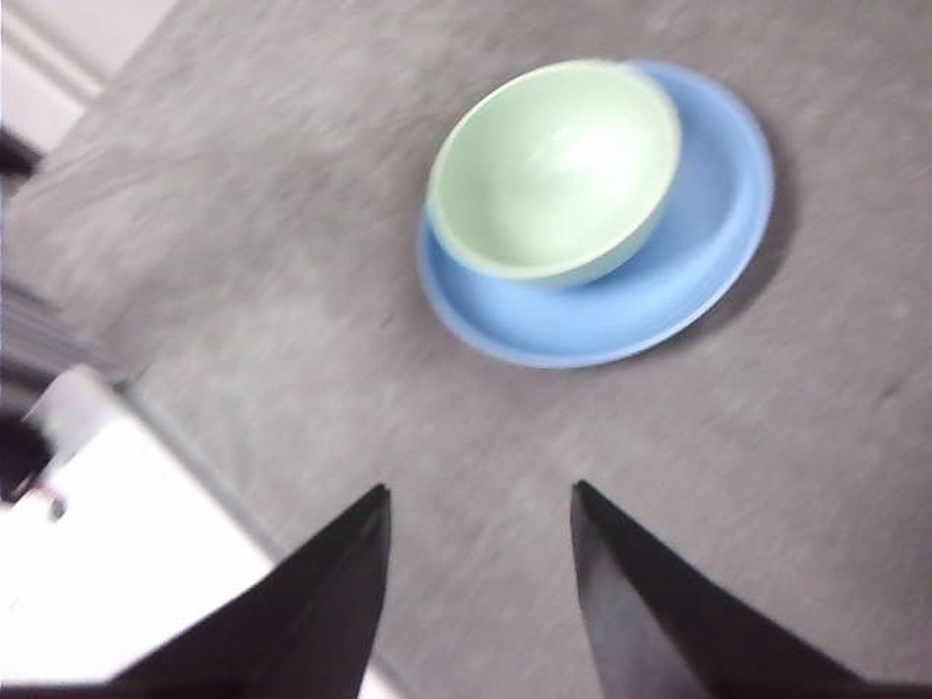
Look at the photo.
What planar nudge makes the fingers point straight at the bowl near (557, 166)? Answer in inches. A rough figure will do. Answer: 2 right, 1 up
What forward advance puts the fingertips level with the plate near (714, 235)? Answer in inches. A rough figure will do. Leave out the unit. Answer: 10
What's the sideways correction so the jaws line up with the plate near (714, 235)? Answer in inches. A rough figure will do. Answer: 5 right
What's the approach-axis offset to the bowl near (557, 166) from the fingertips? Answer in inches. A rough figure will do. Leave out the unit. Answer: 12
